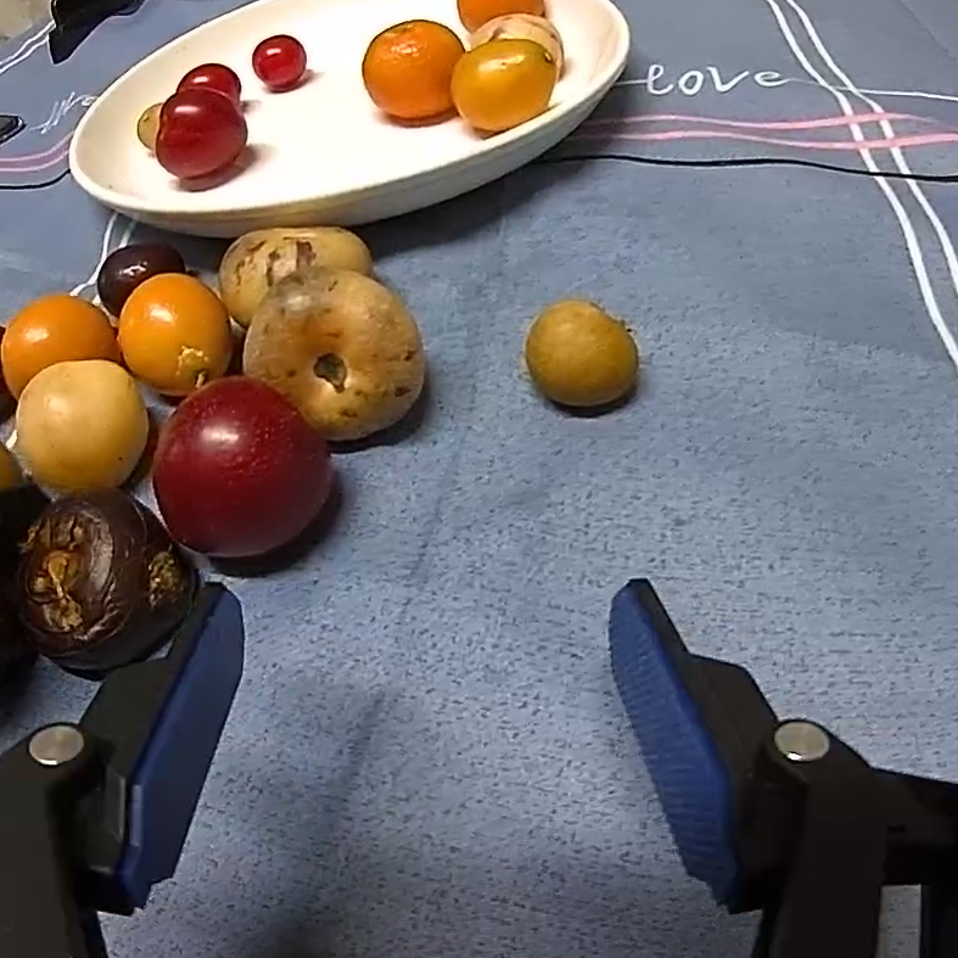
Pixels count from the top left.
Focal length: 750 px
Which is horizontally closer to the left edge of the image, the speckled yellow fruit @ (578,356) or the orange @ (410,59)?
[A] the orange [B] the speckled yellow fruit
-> [A]
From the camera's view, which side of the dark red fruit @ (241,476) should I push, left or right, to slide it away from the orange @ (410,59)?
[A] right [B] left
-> [A]
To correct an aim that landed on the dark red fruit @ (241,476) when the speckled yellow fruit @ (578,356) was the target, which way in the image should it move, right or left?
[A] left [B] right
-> [B]
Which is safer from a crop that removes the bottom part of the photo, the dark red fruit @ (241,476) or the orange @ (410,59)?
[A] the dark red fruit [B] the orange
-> [B]
